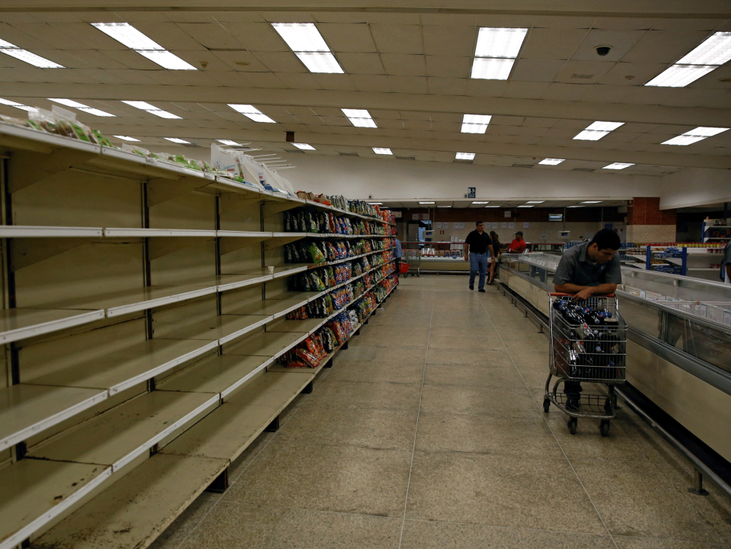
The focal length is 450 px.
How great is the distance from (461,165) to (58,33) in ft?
35.9

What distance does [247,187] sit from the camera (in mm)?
2824

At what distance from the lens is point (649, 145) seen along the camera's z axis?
9797mm

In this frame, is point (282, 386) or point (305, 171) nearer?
point (282, 386)

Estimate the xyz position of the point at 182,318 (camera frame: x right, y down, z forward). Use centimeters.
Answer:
(-121, 29, 295)

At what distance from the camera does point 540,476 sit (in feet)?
8.38

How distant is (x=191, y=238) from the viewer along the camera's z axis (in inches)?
98.4

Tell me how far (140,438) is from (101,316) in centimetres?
64

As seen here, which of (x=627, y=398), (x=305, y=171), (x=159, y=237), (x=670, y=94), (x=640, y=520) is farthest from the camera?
(x=305, y=171)

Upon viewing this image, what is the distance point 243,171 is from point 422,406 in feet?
7.62

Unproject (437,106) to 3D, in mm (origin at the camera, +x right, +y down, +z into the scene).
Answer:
(1185, -2766, 7352)

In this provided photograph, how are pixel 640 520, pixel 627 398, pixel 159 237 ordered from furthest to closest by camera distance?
pixel 627 398, pixel 159 237, pixel 640 520

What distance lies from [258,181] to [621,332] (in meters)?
2.86

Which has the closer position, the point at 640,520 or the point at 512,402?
the point at 640,520

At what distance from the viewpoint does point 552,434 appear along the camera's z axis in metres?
3.11

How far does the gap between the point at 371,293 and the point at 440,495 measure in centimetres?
535

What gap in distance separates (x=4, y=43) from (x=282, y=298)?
573 centimetres

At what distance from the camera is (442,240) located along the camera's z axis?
17.5 meters

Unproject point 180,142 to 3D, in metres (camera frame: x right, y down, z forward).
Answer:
(-5.31, -3.80, 12.84)

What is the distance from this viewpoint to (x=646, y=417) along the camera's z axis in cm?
295

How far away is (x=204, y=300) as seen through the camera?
3.21 metres

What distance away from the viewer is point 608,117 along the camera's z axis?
23.8 ft

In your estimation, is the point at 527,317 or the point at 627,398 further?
the point at 527,317
